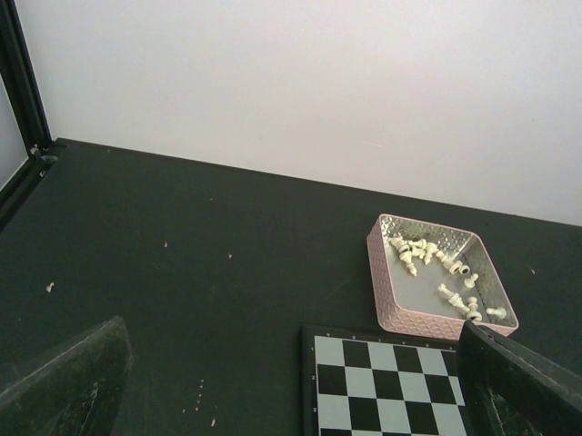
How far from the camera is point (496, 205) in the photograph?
735 mm

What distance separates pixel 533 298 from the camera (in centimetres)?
55.9

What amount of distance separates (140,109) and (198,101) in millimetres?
95

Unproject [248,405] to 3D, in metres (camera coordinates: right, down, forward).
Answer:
(-0.044, 0.185, 0.352)

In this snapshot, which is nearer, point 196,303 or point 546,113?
point 196,303

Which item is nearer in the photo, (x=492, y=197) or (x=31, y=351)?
(x=31, y=351)

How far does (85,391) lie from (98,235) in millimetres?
432

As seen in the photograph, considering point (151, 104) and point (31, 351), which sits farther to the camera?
point (151, 104)

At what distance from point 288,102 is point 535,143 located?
453 mm

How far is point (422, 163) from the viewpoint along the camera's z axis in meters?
0.656

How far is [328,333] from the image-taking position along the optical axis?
413mm

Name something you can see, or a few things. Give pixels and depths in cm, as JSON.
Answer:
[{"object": "pink tin", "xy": [441, 283], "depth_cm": 53.0}]

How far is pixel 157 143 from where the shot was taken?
60.7cm

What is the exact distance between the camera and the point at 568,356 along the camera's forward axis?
1.610 feet

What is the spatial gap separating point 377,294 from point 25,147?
0.588m

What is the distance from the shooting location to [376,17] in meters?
0.486

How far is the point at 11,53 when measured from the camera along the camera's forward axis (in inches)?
18.76

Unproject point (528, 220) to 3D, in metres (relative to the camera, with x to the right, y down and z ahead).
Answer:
(0.491, 0.000, 0.732)
